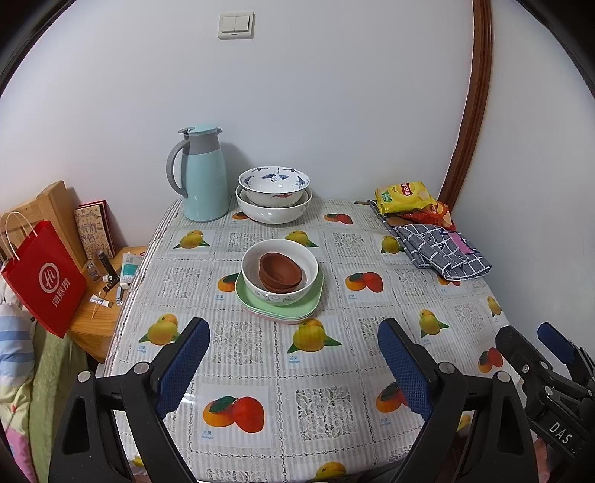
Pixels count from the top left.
From the camera's point of view, which is nearer: the larger white bowl at [273, 211] or the blue-patterned bowl at [274, 182]? Tell me briefly.
Answer:
The larger white bowl is nearer.
From the camera's point of view, which is nearer: the surface at [349, 411] or the light blue thermos jug at [202, 172]? Tell me briefly.
Answer:
The surface at [349, 411] is nearer.
From the camera's point of view, which is nearer: the surface at [269, 297] or the surface at [261, 71]? Tell me briefly.
Answer:
The surface at [269, 297] is nearer.
From the camera's point of view, which is nearer: the surface at [394, 289] or the surface at [224, 433]? Tell me briefly.
Answer:
The surface at [224, 433] is nearer.
